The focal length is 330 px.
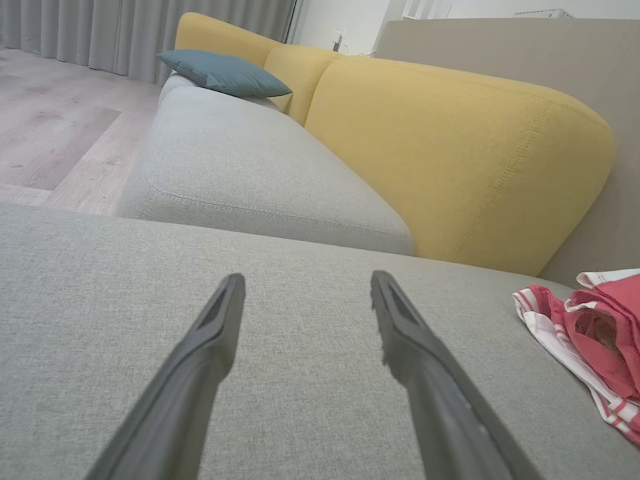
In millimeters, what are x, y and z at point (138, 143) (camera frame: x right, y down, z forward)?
(-878, -468, 1545)

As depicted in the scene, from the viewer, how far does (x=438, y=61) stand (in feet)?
4.18

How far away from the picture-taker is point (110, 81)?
2.57 m

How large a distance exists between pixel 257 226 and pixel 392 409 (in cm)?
38.2

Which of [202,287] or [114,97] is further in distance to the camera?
[114,97]

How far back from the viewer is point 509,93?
650 mm

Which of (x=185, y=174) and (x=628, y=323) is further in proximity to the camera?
(x=185, y=174)

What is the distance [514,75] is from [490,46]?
6.89 inches

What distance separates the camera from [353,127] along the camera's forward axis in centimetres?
111.5

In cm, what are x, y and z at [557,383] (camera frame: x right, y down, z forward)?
(21.5, 13.0, 29.1)

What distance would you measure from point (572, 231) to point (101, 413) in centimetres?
91.2

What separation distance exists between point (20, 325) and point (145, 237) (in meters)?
0.14

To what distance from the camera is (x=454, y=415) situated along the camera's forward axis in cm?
6.1

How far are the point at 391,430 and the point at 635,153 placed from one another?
82.4cm

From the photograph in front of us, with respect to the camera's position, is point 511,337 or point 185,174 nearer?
point 511,337

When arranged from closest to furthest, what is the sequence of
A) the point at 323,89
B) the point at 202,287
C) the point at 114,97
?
the point at 202,287 → the point at 323,89 → the point at 114,97

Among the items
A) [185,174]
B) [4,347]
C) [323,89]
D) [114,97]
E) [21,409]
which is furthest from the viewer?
[114,97]

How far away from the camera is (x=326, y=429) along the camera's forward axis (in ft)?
0.59

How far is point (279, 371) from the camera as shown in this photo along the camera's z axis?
20.4cm

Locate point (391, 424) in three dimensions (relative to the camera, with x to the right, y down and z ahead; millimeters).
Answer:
(44, 114, 197)

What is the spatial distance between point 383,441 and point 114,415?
0.479 feet

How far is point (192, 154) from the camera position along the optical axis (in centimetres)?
59.0

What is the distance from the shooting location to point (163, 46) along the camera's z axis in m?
2.98
